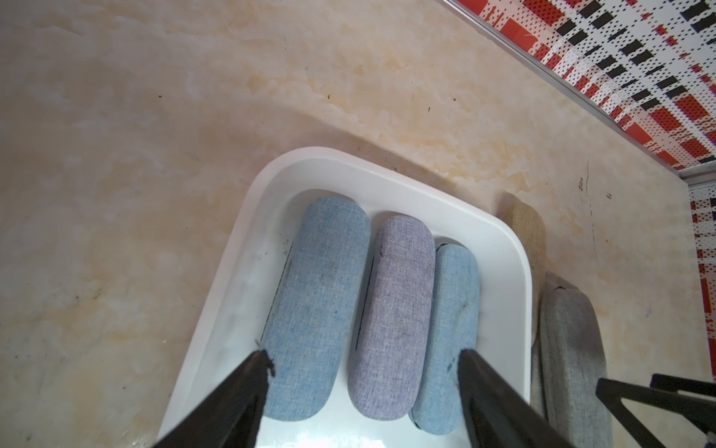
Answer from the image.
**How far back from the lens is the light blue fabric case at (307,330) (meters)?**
0.181

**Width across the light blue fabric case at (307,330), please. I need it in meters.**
0.061

